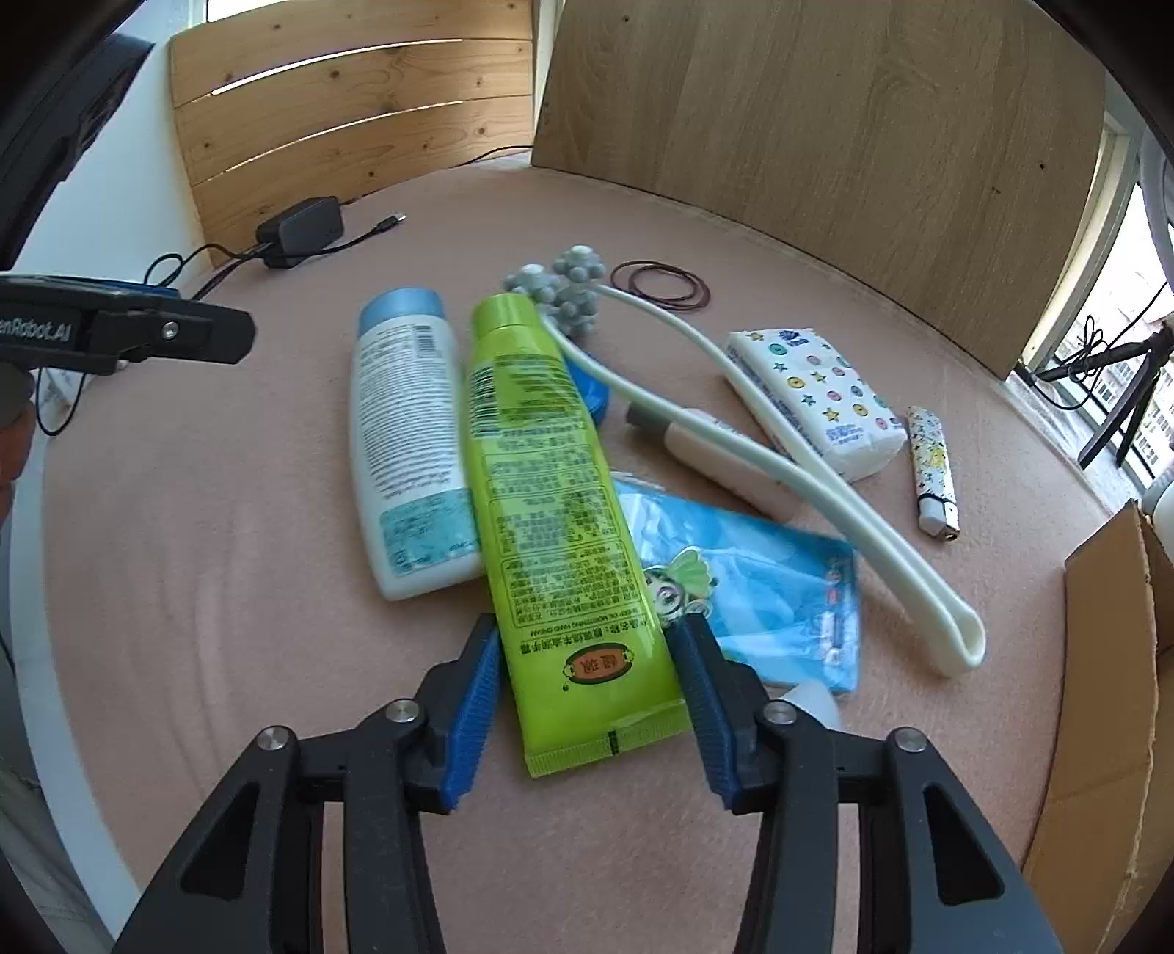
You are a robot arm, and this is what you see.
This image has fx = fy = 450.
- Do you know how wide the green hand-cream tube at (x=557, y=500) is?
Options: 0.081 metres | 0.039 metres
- 0.039 metres
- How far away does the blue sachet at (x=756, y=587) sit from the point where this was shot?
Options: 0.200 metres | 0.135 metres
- 0.135 metres
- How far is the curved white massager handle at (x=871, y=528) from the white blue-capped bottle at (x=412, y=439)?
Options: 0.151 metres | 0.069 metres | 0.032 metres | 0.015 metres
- 0.151 metres
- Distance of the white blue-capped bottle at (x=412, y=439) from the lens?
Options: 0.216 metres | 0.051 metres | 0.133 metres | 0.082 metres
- 0.133 metres
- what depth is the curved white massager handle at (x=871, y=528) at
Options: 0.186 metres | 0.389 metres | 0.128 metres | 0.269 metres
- 0.128 metres
